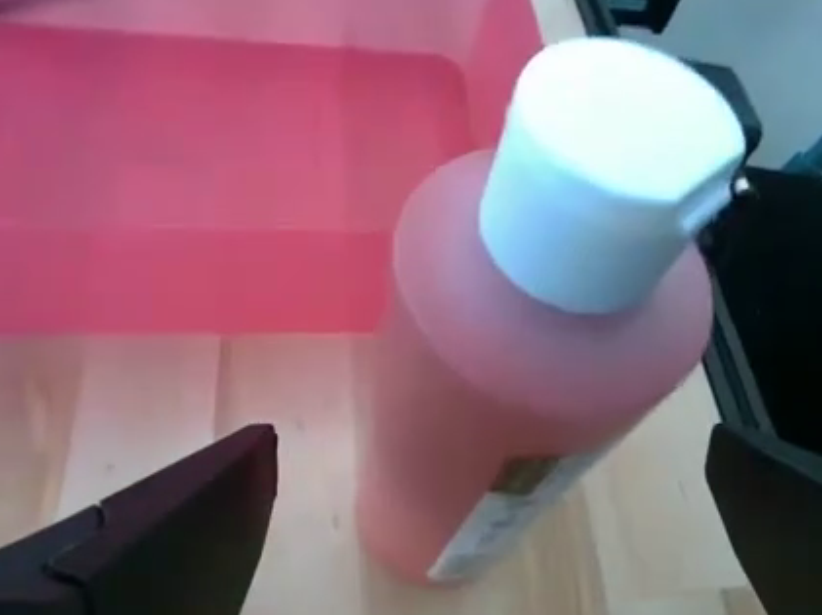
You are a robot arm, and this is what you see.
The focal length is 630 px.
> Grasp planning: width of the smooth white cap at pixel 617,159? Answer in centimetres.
2.6
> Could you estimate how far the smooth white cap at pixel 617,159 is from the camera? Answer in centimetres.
6.8
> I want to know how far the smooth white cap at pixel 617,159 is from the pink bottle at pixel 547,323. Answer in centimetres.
2.4
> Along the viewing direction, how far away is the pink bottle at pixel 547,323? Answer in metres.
0.085
